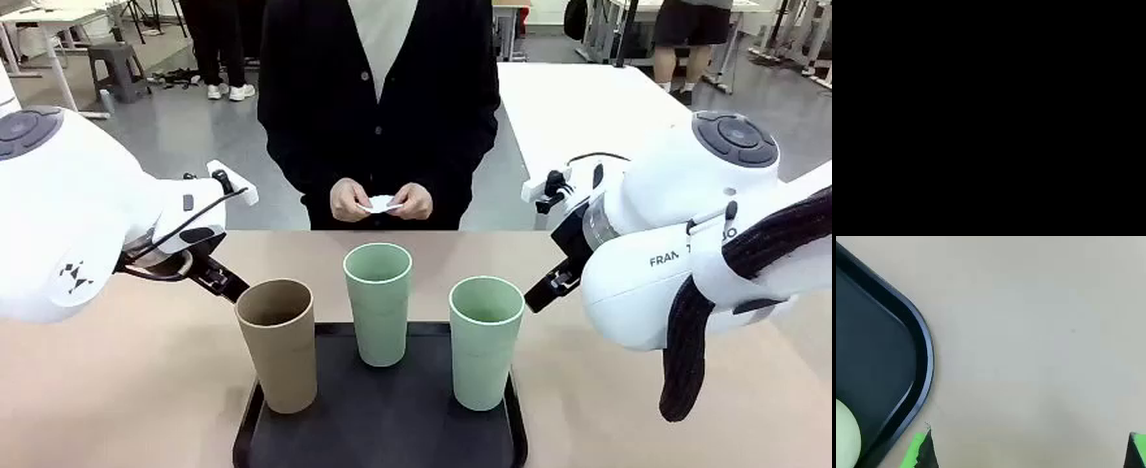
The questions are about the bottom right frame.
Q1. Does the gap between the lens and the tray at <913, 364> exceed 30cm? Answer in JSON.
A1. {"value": false}

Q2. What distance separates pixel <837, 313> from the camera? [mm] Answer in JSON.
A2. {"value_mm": 253}

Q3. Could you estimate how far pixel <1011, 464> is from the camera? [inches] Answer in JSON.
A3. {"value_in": 9.6}

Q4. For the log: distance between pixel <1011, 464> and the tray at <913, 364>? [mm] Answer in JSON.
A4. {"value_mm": 101}

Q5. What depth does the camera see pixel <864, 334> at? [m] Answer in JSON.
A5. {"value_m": 0.252}

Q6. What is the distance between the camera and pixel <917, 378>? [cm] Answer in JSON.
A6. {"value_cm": 24.6}

